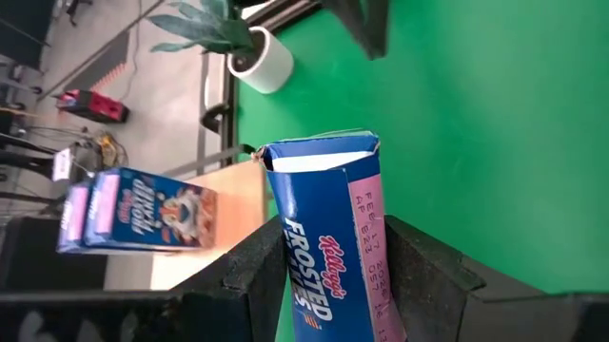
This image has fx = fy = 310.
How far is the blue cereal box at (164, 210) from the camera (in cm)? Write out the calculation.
Real span ≈ 12.7 cm
Endpoints: (89, 205), (215, 214)
Span in pixels = √((215 − 89)² + (214 − 205)²) = 126 px
Distance from the camera = focal length × real span / span in pixels = 310 × 12.7 / 126 = 31.2 cm
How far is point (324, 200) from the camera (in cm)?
8.4
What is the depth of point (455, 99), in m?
0.404
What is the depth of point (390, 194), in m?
0.419
